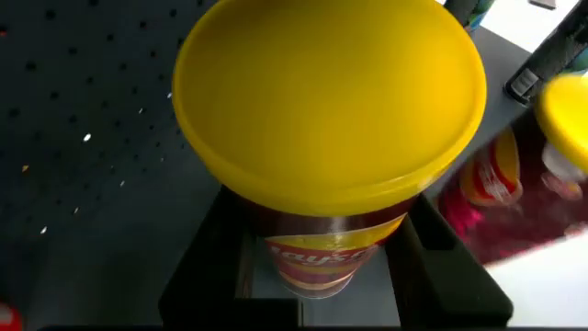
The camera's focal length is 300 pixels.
depth reading for the surface at [95, 228]:
29 centimetres
depth reading for the surface at [85, 26]:
21 centimetres
depth reading for the surface at [37, 232]:
28 centimetres
depth reading for the surface at [170, 267]:
28 centimetres
depth reading for the surface at [16, 32]:
19 centimetres
depth reading for the surface at [54, 111]:
23 centimetres
the surface at [536, 208] depth:
16 centimetres
